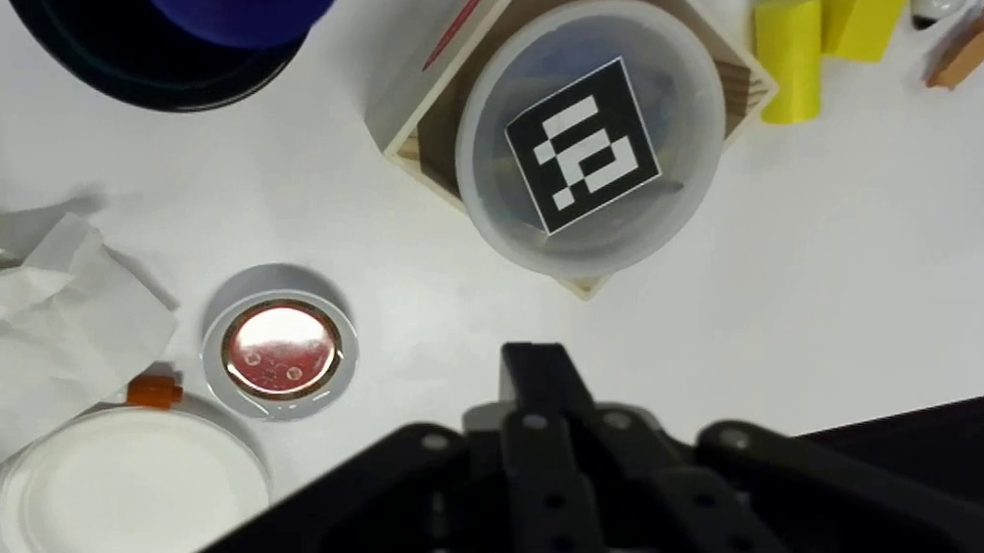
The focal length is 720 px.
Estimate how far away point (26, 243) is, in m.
0.357
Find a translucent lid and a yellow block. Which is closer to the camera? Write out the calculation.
Translucent lid: pixel (594, 31), depth: about 29.5 cm
Yellow block: pixel (860, 36), depth: about 36.2 cm
Compare the depths: 29.5 < 36.2
Closer to the camera: translucent lid
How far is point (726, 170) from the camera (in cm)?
41.8
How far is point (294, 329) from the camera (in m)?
0.402
